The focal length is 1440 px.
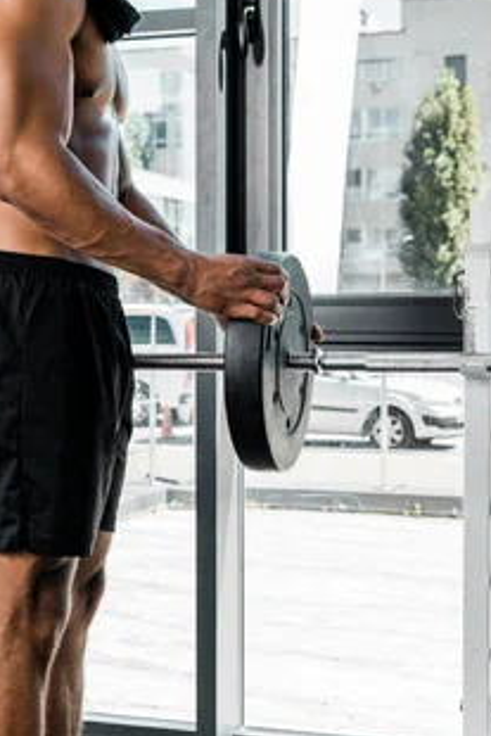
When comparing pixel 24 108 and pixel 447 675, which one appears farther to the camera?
pixel 447 675

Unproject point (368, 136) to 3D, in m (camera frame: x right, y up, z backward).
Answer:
(0.24, 0.45, -2.77)

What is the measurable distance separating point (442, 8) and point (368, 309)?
1.91ft

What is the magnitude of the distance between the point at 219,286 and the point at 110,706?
4.83 ft

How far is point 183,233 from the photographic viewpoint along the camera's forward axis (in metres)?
2.93

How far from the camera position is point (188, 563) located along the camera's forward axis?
117 inches

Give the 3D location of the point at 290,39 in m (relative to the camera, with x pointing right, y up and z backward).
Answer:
(0.09, 0.64, -2.82)

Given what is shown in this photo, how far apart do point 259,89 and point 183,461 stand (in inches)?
30.1

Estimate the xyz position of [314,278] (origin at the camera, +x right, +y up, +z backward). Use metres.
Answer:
(0.13, 0.17, -2.81)

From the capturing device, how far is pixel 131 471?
3032mm

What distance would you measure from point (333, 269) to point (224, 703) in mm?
877

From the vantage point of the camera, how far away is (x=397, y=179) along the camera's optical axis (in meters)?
2.75

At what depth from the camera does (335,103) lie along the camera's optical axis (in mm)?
2791

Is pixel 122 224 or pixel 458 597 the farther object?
pixel 458 597

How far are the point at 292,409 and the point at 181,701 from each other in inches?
43.5

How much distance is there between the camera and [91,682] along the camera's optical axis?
3.06m

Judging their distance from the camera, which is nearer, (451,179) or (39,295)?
(39,295)

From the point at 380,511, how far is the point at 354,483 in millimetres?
76

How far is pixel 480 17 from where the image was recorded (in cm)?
268

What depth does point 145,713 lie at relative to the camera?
3.01 m

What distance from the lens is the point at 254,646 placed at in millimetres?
2948
